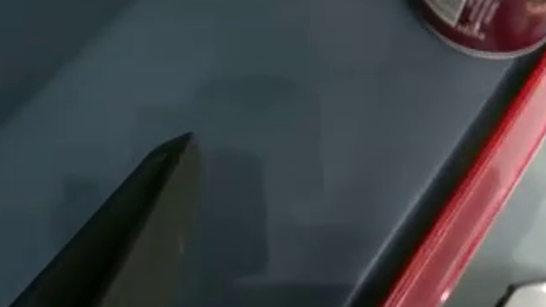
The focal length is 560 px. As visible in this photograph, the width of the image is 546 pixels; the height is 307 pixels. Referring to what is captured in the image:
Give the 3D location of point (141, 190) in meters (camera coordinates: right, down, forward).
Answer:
(-0.024, 0.007, 0.109)

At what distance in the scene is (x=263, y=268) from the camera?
18.7 cm

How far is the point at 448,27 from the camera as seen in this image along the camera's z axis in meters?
0.214

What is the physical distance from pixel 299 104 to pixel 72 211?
0.285ft

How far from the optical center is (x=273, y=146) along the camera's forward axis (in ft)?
0.672

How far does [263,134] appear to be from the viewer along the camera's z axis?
20.7 centimetres

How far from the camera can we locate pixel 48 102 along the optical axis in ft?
0.721

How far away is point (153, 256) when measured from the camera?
103mm

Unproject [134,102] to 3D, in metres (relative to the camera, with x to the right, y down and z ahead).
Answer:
(-0.049, -0.018, 0.217)

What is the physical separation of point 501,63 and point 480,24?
20mm

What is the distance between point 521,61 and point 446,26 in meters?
0.034

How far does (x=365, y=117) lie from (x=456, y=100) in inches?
1.43

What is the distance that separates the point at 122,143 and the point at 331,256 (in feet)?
0.280

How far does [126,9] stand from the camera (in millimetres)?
234

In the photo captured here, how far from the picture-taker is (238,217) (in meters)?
0.195

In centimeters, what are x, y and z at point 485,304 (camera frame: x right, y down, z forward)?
(43.1, 30.7, 105.7)

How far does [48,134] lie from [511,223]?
108.5 centimetres

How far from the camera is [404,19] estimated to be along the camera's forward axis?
22.3cm
